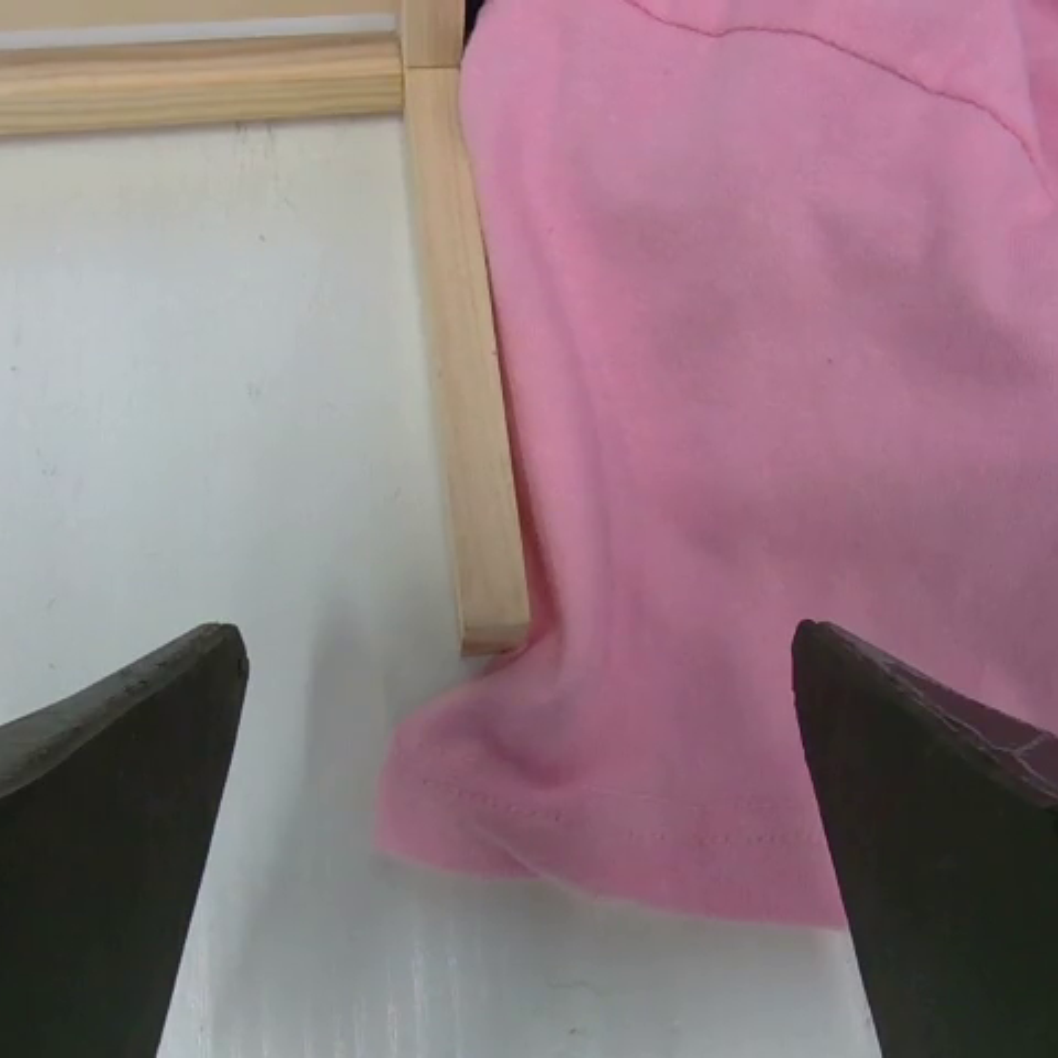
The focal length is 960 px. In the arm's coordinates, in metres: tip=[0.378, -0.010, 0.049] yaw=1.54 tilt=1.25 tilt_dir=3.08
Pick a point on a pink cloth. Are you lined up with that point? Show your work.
Pink cloth: pixel (962, 397)
Spot straight below the gripper: (499, 679)
Offset right in the picture ≈ 0.078 m
Offset up in the picture ≈ 0.043 m
Picture right, in the arm's axes = (cos(yaw), sin(yaw)) = (cos(1.54), sin(1.54)) = (0.031, 1.000)
Picture up, in the arm's axes = (-sin(yaw), cos(yaw)) = (-1.000, 0.031)
Move = offset right × picture right + offset up × picture up = 0.078 × (0.031, 1.000) + 0.043 × (-1.000, 0.031) = (-0.041, 0.079) m
Target = tip + move = (0.378, -0.010) + (-0.041, 0.079) = (0.337, 0.069) m
Distance to move = √((-0.041)² + 0.079²) = 0.089 m
Lined up (within 0.02 m)? 0.089 ≥ 0.02, so no
